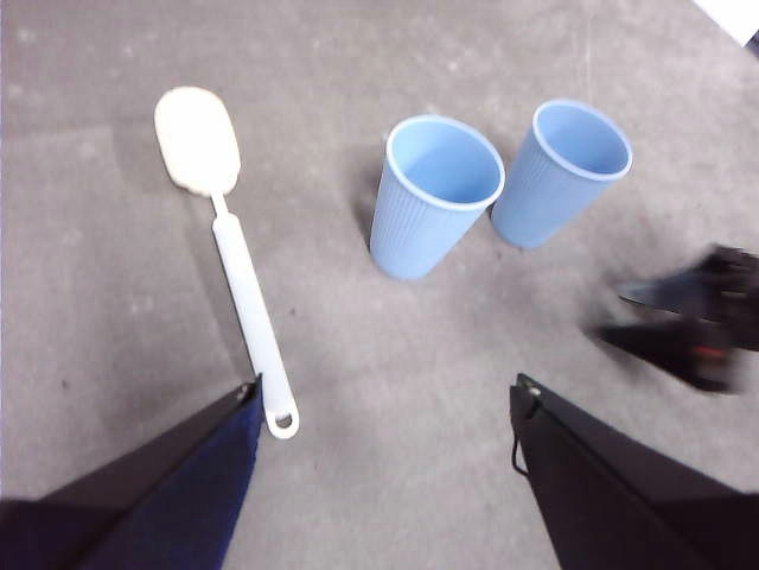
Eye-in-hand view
Turn the image upside down: which of the handle or the cup would now appear higher? Format: JSON
Answer:
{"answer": "the handle"}
From the camera's view, which way should the handle be slid if it is meant to get closer to the cup sideways: right or left? Format: JSON
Answer:
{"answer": "right"}
If a robot that mixes up left and right were told to grab the one on the right in this view, which of the cup or the handle would it grab? Format: JSON
Answer:
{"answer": "the handle"}
If the image is covered over from the bottom upward, is the handle hidden before the cup? Format: JSON
Answer:
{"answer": "yes"}
